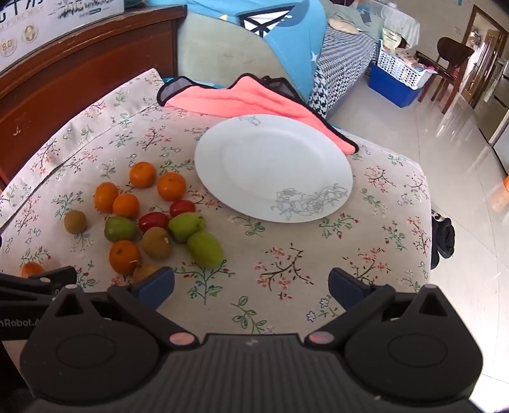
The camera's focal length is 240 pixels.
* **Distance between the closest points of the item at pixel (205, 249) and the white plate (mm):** 46 mm
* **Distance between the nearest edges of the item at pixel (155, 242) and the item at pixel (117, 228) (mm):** 12 mm
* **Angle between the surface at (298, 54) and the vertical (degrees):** 7 degrees
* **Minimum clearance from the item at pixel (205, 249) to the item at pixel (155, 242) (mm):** 16 mm
